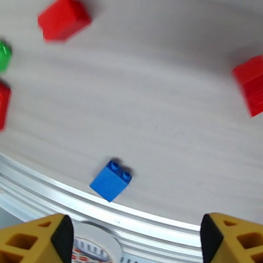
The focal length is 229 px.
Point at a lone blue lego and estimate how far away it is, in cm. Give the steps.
Position in the image: (111, 179)
Endpoints: (101, 170), (123, 189)
Size in pixels = sqrt((123 - 101)**2 + (189 - 170)**2) = 29 px
True size ~ 3.1 cm
Distance = focal length * true size / size in pixels = 229 * 3.1 / 29 = 24.5 cm
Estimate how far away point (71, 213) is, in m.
0.286
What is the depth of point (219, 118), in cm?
20.4
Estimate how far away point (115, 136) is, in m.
0.236
